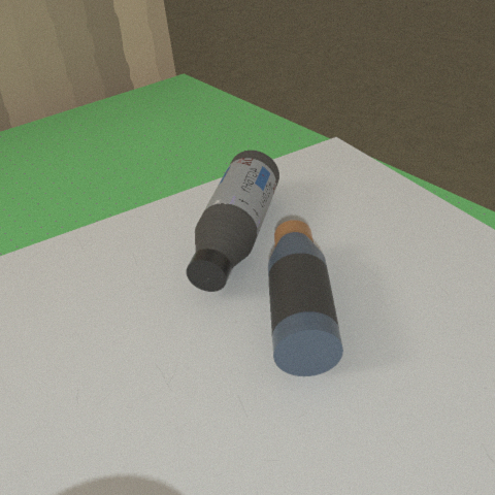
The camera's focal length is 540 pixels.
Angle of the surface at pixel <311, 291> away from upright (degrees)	74
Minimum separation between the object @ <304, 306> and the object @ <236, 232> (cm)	1.4
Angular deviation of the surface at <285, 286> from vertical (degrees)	59
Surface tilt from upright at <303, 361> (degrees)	0
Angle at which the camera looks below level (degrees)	38
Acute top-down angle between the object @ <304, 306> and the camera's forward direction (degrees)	3
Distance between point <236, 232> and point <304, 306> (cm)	9.9
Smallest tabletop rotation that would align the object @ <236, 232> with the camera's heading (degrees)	18
